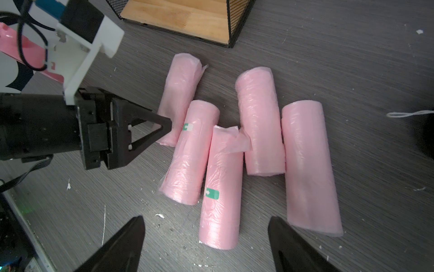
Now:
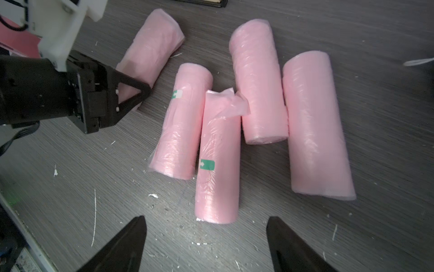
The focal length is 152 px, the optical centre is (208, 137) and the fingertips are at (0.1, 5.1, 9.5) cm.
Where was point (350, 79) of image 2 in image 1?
[342, 122]
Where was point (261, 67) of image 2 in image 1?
[262, 110]
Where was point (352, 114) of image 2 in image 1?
[343, 154]
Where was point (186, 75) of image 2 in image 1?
[196, 111]
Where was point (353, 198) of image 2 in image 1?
[341, 234]
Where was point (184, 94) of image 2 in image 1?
[194, 128]
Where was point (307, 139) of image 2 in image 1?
[301, 178]
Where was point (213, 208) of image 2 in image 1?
[216, 234]
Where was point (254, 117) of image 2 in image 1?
[255, 154]
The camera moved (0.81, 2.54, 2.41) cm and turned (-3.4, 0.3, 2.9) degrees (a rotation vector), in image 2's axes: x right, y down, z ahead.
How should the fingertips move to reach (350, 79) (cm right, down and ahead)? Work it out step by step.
In image 1: (342, 122)
Lens distortion: small, but non-square pixels can throw off triangulation
Depth by eye ≈ 18.9 cm
Right of the camera ≈ 17.7 cm
Down from the camera ≈ -6.7 cm
Offset = (right, down, depth) - fingertips = (17.7, -6.7, 18.9) - (0.1, 5.1, 9.5) = (17.6, -11.8, 9.4) cm
Between the fingers? no
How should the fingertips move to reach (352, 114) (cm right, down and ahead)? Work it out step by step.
In image 1: (343, 154)
Lens distortion: small, but non-square pixels can throw off triangulation
Depth by eye ≈ 18.1 cm
Right of the camera ≈ 17.2 cm
Down from the camera ≈ -2.5 cm
Offset = (right, down, depth) - fingertips = (17.2, -2.5, 18.1) - (0.1, 5.1, 9.5) = (17.1, -7.6, 8.6) cm
Between the fingers? no
